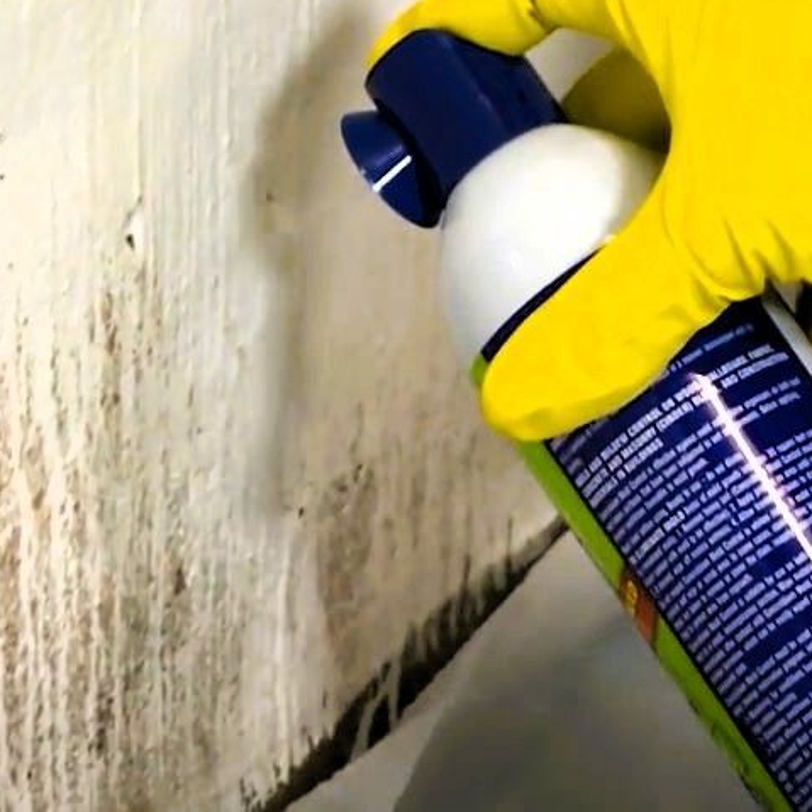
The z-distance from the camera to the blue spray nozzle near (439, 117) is 20.7 inches.
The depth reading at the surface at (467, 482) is 29.8 inches.
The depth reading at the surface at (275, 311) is 25.3 inches.
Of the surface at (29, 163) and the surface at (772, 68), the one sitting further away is the surface at (29, 163).
